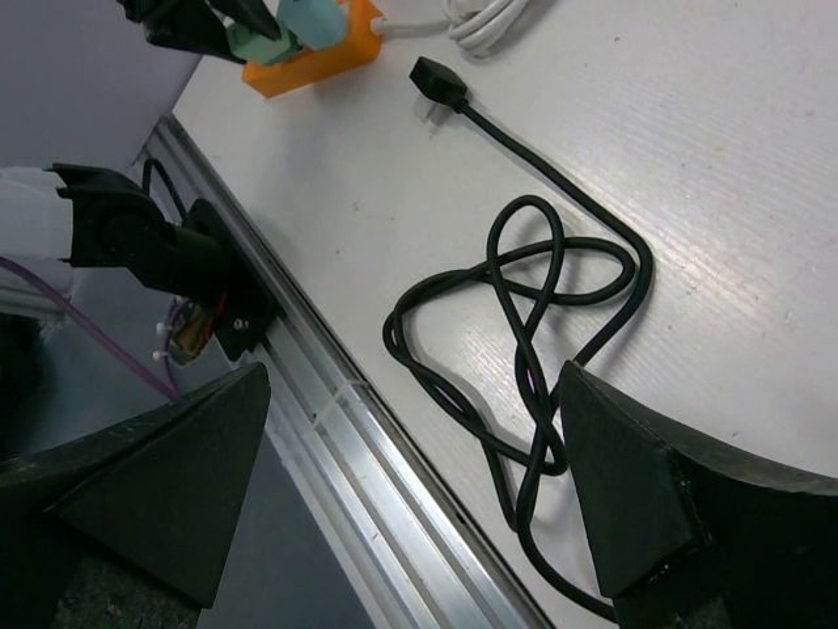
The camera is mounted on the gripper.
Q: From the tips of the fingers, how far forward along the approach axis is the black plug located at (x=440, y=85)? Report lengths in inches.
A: approximately 10.8 in
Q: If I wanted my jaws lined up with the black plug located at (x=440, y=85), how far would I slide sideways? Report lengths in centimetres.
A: right 1.1 cm
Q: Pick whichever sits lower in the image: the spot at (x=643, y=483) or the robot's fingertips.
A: the spot at (x=643, y=483)
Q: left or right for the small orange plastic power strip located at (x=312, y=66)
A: left
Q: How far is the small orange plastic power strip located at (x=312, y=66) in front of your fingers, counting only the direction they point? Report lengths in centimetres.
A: approximately 39.5 cm
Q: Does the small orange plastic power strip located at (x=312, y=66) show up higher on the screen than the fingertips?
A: yes
